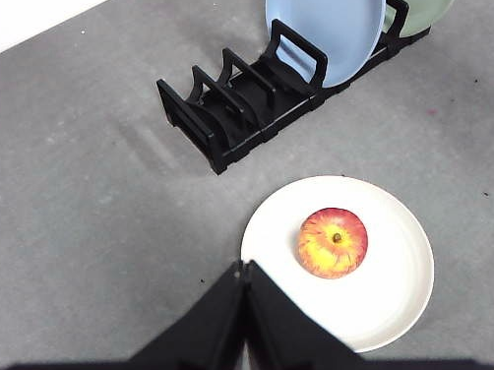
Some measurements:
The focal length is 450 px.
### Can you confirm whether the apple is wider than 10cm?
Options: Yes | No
No

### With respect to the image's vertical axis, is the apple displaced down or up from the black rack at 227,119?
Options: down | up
down

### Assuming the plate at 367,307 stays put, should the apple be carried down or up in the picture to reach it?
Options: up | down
down

